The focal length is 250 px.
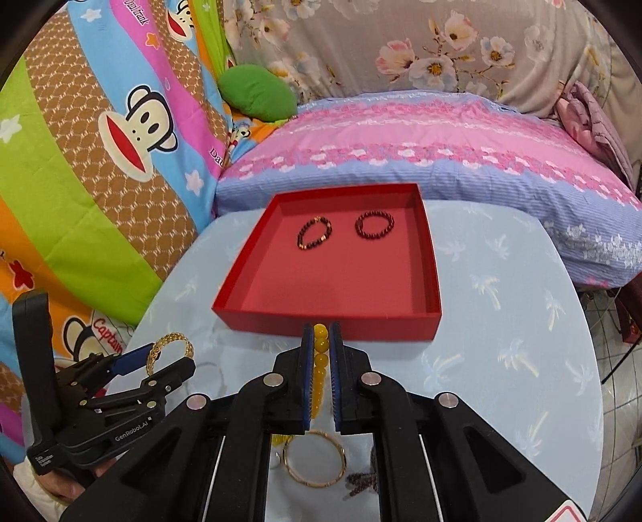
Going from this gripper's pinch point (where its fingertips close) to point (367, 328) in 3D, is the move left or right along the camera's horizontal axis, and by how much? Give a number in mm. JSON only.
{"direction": "right", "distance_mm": 41}

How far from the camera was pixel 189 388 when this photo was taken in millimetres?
246

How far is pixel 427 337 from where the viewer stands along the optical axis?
22.4cm

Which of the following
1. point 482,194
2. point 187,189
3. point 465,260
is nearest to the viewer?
point 465,260

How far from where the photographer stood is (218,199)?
0.557 m

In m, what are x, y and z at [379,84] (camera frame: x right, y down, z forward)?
(0.258, -0.840, 0.873)

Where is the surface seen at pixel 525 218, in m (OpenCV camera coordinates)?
(0.344, -0.088, 0.311)

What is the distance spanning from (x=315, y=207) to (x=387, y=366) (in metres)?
0.289

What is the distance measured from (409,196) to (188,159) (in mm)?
472

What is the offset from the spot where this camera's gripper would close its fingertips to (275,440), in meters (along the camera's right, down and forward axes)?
(-0.045, 0.124, 0.063)

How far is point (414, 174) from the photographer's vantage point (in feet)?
1.333

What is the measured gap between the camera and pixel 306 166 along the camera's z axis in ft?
1.627

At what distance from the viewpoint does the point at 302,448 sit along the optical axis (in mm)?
185

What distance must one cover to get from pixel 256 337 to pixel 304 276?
0.339 feet

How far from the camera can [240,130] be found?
702mm

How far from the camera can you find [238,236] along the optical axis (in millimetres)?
439

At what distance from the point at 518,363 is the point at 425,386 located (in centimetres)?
10.5

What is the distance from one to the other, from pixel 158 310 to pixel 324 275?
0.944 feet

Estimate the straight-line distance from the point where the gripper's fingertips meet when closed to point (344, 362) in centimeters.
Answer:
4.8

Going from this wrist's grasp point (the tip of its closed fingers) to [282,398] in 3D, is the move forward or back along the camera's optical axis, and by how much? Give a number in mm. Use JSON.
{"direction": "back", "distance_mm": 60}

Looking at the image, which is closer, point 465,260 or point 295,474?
point 295,474

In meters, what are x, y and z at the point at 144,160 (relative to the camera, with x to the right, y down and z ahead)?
(-0.347, -0.214, 0.360)

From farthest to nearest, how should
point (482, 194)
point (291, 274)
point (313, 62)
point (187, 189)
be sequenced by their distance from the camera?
1. point (313, 62)
2. point (187, 189)
3. point (482, 194)
4. point (291, 274)

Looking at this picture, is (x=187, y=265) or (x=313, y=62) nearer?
(x=187, y=265)

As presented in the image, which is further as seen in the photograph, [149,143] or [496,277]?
[149,143]

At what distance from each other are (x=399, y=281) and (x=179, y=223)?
421 millimetres

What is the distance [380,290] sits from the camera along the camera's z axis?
0.944 feet
